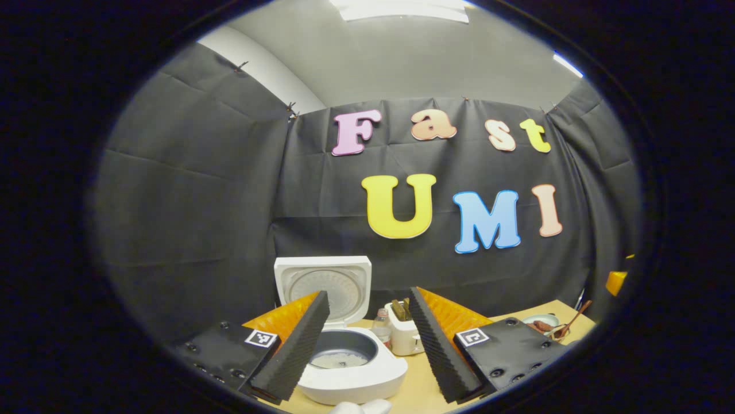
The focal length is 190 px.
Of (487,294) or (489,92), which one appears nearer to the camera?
(487,294)

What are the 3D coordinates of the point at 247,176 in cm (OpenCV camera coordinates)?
(-64.9, -19.7, 82.0)

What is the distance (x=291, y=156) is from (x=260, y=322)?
3.867 ft

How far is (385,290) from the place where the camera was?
31.91 inches

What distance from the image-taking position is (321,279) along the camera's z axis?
448 mm

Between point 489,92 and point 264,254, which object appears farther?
point 489,92

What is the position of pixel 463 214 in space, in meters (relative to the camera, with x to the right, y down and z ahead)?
(0.451, 0.028, 0.781)

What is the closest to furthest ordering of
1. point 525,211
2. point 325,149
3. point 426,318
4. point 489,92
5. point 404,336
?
1. point 426,318
2. point 404,336
3. point 525,211
4. point 325,149
5. point 489,92

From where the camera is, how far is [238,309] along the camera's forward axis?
23.76 inches

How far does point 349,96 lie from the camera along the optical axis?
2.422 metres

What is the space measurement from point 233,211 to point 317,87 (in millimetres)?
2671

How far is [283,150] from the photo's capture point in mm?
1096

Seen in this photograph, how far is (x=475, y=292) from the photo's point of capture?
699 mm

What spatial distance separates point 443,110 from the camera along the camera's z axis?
2.928ft

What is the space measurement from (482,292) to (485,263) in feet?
0.588

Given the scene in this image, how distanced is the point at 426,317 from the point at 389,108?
1214 millimetres

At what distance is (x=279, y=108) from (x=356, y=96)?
6.142 ft

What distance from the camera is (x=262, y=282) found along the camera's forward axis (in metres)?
0.820

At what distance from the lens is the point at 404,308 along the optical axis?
0.553 m

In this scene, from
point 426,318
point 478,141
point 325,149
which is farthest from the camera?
point 325,149

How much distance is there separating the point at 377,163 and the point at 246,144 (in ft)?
2.466

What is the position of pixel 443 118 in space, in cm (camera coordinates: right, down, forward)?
(43.5, -59.9, 88.0)

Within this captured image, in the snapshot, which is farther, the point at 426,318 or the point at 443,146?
the point at 443,146
